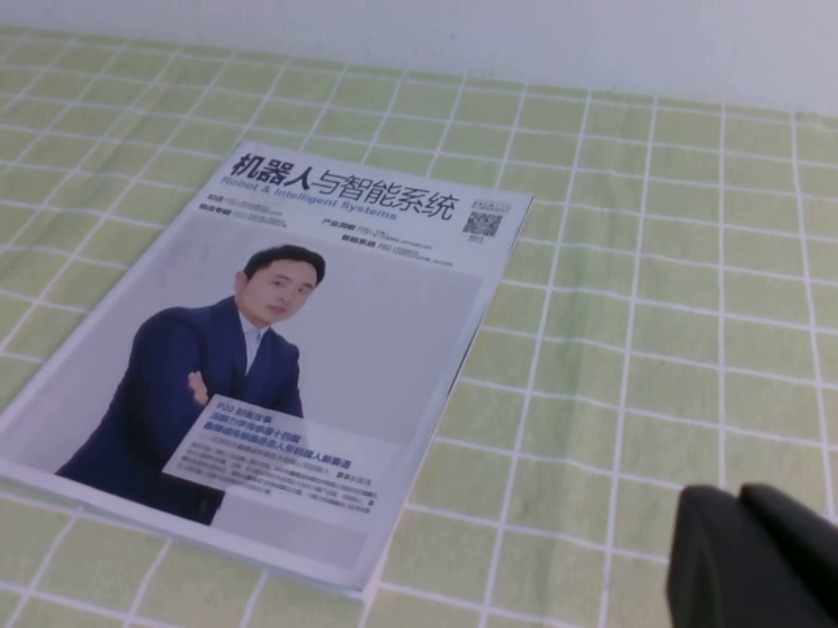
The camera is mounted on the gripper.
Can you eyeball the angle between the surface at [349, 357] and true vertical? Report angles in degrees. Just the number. 90
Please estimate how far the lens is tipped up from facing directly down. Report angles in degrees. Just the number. 43
